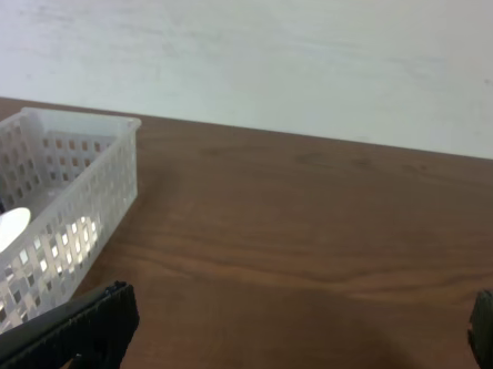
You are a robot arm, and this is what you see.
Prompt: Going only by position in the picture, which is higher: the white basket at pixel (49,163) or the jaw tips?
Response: the white basket at pixel (49,163)

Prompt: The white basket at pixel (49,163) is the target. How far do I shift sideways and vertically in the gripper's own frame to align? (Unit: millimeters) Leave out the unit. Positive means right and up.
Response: [-279, -72]

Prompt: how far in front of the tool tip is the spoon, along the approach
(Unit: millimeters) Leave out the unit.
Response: 199

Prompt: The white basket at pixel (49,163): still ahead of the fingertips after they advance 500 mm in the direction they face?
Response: no

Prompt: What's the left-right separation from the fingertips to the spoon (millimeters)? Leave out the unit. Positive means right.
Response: -266

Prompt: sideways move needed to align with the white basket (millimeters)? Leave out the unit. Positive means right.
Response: -279

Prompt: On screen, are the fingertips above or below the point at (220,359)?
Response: above

